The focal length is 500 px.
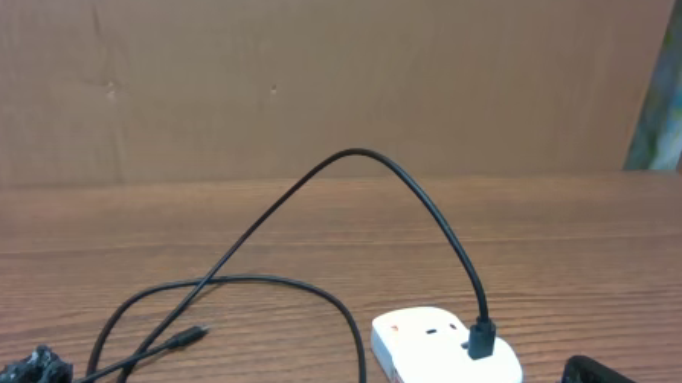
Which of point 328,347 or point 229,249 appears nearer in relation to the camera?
point 328,347

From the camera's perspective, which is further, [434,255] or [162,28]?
[162,28]

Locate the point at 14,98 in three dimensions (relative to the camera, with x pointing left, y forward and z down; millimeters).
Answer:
(380, 559, -108)

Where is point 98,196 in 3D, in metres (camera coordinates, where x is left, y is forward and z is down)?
(0.289, 0.577, 0.006)

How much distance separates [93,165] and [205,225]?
7.59 inches

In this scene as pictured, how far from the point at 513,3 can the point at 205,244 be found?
443mm

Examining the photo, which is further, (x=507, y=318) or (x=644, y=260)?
(x=644, y=260)

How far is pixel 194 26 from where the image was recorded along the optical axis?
554 millimetres

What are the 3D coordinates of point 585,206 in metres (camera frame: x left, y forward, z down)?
(-0.285, 0.589, 0.018)

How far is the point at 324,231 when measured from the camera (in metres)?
0.520

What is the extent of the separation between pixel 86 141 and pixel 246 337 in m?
0.368

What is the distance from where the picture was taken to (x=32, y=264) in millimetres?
444

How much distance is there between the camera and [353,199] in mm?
592

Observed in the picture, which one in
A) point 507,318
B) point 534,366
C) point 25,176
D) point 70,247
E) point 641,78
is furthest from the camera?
point 641,78

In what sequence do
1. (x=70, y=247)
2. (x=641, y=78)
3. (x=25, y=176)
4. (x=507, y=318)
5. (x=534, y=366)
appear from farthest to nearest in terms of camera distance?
(x=641, y=78)
(x=25, y=176)
(x=70, y=247)
(x=507, y=318)
(x=534, y=366)

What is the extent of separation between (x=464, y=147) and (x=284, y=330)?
37.9 centimetres

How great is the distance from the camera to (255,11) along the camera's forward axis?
555 mm

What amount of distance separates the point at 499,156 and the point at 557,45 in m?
0.151

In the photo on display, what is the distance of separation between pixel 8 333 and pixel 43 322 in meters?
0.024

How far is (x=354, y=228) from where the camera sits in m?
0.526

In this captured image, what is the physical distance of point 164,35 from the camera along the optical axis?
0.553 m

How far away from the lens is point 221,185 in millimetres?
613

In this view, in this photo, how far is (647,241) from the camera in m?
0.519
